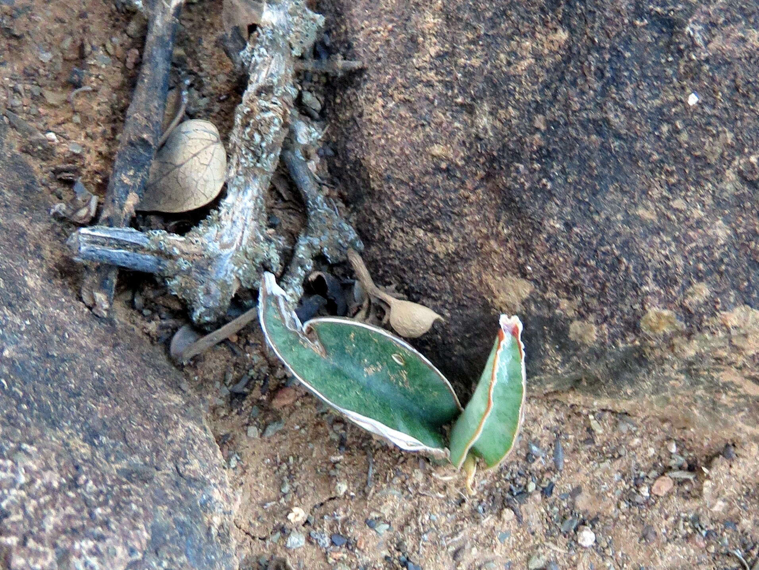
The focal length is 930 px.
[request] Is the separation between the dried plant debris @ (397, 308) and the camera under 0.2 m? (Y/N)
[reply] N
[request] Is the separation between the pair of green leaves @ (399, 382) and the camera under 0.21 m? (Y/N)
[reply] N
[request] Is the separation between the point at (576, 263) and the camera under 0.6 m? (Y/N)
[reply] Y
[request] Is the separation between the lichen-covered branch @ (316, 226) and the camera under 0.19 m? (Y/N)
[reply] N
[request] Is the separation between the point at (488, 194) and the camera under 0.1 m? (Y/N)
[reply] N
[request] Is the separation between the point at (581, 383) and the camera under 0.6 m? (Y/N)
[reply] Y
